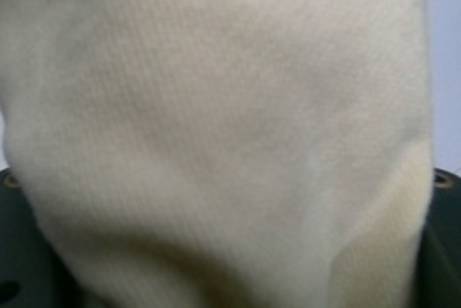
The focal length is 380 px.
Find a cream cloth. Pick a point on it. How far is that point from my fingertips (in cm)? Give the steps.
Where the fingertips would meet: at (198, 136), depth ~ 10.8 cm
Cream cloth: at (205, 133), depth ~ 5.4 cm
Ahead = object depth - fingertip depth = 5.4 - 10.8 = -5.4 cm
Right of the fingertips ~ -0.1 cm
Down from the fingertips ~ 0.2 cm
Total distance = sqrt(ahead**2 + right**2 + down**2) = sqrt((-5.4)**2 + (-0.1)**2 + 0.2**2) = 5.4 cm
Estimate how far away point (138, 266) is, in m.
0.057
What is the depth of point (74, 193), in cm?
5.4
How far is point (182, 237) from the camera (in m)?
0.055
